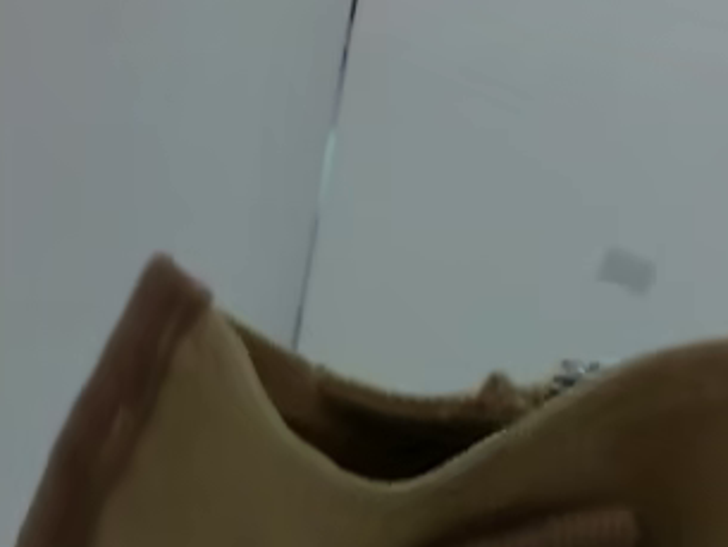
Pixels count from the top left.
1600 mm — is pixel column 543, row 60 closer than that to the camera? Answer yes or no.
yes
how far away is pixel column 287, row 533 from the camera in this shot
roughly 208 mm
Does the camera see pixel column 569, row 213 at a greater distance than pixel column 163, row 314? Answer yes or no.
yes
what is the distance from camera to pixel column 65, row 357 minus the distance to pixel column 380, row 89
roughly -222 mm
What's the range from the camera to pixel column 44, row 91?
roughly 684 mm
